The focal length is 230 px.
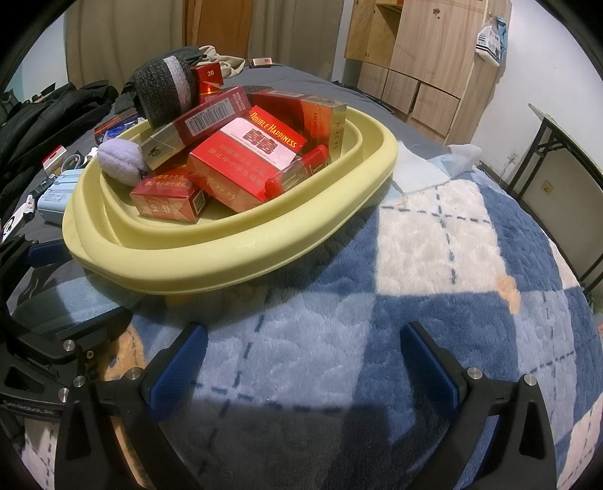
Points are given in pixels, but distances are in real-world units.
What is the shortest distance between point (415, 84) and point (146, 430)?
202.1 centimetres

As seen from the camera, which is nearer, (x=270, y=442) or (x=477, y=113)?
(x=270, y=442)

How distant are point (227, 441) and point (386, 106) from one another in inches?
81.03

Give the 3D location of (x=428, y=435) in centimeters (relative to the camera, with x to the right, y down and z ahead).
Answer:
(6.2, 8.9, 8.1)

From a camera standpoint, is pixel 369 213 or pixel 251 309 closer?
pixel 251 309

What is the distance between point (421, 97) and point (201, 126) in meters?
1.834

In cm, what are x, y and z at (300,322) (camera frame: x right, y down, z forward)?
(-0.2, 3.5, 12.4)

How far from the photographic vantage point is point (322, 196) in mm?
127

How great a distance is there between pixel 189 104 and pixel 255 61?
1.629 feet

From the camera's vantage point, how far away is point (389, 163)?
164 millimetres

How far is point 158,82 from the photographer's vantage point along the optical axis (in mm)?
134

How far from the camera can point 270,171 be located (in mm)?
157

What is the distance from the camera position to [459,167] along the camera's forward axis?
0.718ft

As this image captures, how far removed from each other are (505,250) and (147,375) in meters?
0.252

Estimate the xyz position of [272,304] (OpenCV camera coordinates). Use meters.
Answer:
(-0.018, 0.026, 0.130)

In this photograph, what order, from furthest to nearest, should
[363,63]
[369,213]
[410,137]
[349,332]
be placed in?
[363,63]
[410,137]
[369,213]
[349,332]

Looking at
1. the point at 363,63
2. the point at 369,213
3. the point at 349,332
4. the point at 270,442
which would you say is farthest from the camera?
the point at 363,63

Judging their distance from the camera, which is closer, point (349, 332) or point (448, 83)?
point (349, 332)

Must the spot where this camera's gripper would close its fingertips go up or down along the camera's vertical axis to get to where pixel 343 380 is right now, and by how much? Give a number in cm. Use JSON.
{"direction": "down", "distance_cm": 2.4}

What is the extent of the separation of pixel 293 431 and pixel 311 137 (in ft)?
0.752

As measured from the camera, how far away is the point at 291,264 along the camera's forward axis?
14.6cm

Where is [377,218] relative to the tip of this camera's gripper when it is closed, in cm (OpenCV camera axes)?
(5.4, -6.6, 4.1)

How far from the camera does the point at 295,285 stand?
0.450 feet

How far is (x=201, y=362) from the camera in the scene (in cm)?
10.5

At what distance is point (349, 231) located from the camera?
0.531ft

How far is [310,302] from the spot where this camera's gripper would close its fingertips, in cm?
1.2

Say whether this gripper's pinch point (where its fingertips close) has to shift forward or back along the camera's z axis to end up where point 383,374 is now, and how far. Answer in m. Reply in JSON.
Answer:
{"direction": "back", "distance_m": 0.024}
